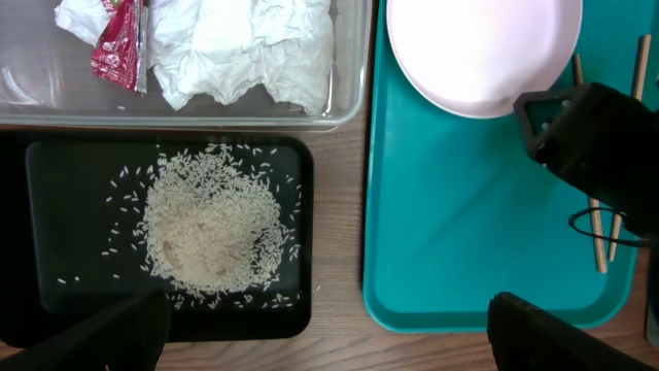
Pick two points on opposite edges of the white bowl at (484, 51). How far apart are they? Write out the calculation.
Real span ≈ 16.9 cm
Edges: (396, 59), (569, 59)
Span in the image = 569 - 396 = 173 px
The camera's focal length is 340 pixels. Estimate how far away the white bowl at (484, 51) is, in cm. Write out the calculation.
Distance = focal length × real span / span in the image = 340 × 16.9 / 173 = 33.2 cm
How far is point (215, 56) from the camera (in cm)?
27.4
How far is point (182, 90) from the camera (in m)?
0.282
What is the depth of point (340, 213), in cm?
34.0
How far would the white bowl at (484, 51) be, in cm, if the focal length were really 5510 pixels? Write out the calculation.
Distance = focal length × real span / span in the image = 5510 × 16.9 / 173 = 538.3 cm
